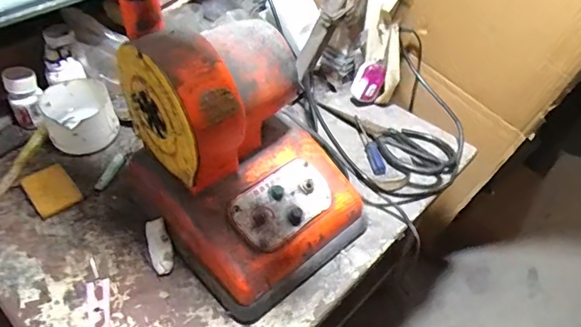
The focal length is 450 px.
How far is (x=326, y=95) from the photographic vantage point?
2.372 ft

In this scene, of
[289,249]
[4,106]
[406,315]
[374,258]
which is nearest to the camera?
[289,249]

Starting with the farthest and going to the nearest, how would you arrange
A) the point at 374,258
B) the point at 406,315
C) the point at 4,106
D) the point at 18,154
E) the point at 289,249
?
1. the point at 406,315
2. the point at 4,106
3. the point at 18,154
4. the point at 374,258
5. the point at 289,249

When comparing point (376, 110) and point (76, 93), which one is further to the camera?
point (376, 110)

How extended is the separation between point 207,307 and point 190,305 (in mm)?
19

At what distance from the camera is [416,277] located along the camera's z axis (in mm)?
905

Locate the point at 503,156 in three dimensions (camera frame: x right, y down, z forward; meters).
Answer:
(0.339, -0.012, 0.710)

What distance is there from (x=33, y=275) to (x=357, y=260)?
13.94 inches

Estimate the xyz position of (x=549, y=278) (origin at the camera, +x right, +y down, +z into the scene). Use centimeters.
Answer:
(54.9, 24.4, 94.3)

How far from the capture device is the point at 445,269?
3.102ft

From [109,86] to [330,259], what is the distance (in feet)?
1.369

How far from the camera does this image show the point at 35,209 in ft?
1.738

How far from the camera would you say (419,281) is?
90.6 cm

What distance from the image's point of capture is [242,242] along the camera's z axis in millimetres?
443

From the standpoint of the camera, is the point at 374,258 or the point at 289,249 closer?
the point at 289,249

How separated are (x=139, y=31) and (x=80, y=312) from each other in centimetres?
28.7

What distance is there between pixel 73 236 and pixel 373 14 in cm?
49.4

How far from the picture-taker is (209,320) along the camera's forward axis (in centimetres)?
45.4

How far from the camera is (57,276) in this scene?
1.584ft

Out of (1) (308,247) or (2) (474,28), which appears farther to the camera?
(2) (474,28)

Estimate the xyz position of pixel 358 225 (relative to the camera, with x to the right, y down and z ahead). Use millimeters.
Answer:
(79, 72, 519)

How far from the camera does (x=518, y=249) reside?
3.294 feet

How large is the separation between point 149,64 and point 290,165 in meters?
0.188
